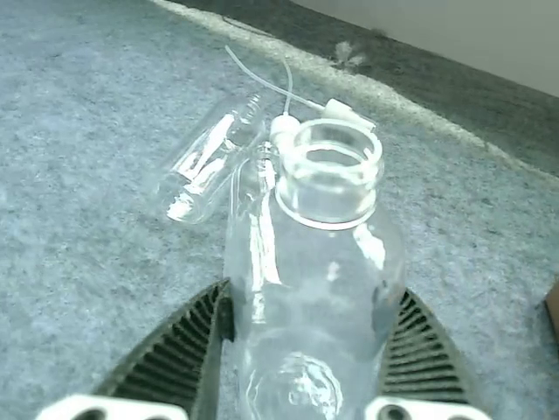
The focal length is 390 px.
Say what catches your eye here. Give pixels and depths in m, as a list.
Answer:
- uncapped bottle [325, 197]: 0.100 m

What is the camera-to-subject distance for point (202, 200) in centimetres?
24.8

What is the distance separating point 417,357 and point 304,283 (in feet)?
0.11

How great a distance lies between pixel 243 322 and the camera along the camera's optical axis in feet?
0.39

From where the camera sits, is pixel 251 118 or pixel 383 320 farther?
pixel 251 118

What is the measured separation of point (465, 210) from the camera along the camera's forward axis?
0.26 m

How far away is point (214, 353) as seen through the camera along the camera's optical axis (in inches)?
3.92

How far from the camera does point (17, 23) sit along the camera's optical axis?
0.40 m

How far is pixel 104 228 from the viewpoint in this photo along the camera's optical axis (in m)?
0.23

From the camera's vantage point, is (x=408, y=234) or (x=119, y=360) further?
(x=408, y=234)

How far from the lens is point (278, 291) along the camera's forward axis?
0.11 meters

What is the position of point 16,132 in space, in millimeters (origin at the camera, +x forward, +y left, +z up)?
(279, 194, 55)

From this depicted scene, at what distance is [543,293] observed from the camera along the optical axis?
0.723 feet

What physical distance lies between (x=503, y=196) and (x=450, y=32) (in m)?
0.21

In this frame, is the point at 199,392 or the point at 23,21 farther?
the point at 23,21

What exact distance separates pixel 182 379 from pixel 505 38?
41.6cm

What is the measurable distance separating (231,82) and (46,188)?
17.3cm

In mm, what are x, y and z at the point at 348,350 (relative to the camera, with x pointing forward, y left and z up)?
(114, -17, -40)
